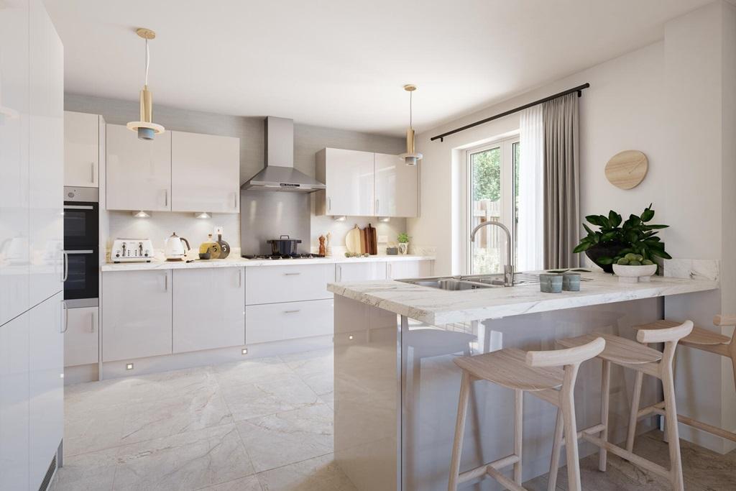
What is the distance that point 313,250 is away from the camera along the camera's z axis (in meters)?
4.79

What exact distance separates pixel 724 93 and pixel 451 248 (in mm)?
2715

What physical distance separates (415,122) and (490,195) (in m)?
1.20

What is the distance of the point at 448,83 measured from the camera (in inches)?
134

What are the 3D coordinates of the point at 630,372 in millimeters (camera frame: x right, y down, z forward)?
(1510, 731, 2340)

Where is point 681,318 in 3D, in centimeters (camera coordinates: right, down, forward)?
(182, 42, 236)

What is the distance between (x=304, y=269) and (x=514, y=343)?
257 cm

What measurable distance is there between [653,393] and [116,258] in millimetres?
4039

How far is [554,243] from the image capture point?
328 centimetres

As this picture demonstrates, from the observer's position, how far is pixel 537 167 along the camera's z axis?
3480mm

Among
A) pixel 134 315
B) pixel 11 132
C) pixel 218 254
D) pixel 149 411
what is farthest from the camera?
pixel 218 254

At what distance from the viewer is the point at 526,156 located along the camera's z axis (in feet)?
11.7

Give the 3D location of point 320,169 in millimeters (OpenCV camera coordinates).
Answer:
(-547, -871, 4656)

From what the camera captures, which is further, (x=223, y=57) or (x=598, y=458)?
(x=223, y=57)

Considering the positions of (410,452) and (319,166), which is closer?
(410,452)

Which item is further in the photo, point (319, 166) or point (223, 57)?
point (319, 166)

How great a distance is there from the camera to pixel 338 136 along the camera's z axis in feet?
16.1

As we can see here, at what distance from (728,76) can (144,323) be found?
171 inches

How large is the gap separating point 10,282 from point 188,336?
241 cm

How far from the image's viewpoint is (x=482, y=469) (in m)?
1.65

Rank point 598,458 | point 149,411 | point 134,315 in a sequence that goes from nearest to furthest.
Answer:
point 598,458, point 149,411, point 134,315

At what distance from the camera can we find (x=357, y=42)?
8.87 feet

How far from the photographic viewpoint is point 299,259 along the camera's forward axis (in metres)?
4.03
